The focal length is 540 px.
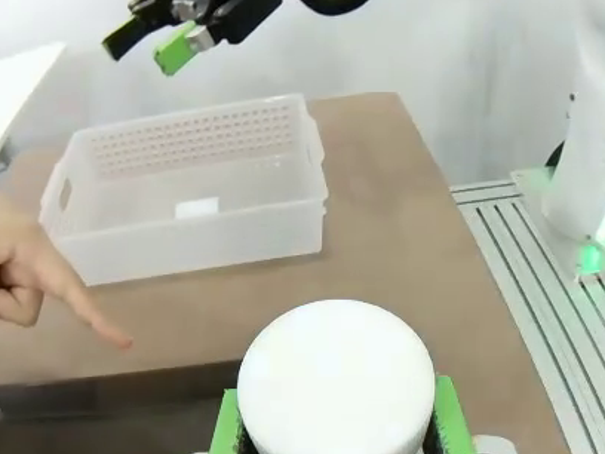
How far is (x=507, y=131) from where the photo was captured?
1668 mm

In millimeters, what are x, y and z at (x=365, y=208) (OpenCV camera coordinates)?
(69, -21, 588)

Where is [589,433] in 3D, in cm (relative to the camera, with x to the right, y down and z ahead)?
(32.6, 23.1, 51.7)

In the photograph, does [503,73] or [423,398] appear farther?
[503,73]

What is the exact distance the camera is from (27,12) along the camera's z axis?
1116 millimetres

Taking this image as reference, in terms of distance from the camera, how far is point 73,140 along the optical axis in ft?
2.023

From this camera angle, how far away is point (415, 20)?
1.364 metres

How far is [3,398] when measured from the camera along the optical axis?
1.284ft

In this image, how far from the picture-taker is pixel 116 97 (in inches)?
51.98

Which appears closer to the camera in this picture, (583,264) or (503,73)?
(583,264)

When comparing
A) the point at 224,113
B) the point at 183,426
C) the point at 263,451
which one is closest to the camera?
the point at 263,451

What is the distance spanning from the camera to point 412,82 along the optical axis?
58.46 inches

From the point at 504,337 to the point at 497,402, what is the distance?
0.068 meters

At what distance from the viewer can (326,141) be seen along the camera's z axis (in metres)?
0.697

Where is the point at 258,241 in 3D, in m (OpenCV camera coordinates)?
(-0.042, 0.013, 0.517)

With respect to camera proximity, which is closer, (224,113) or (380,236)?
(380,236)

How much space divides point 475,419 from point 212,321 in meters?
0.244

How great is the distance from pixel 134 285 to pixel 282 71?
38.91 inches

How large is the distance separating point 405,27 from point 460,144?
1.529 ft

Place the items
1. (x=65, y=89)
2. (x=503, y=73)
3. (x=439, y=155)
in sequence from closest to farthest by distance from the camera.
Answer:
(x=65, y=89)
(x=503, y=73)
(x=439, y=155)

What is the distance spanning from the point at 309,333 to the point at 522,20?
1.558m

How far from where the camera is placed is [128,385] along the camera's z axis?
0.400 metres

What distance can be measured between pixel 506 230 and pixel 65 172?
0.622m
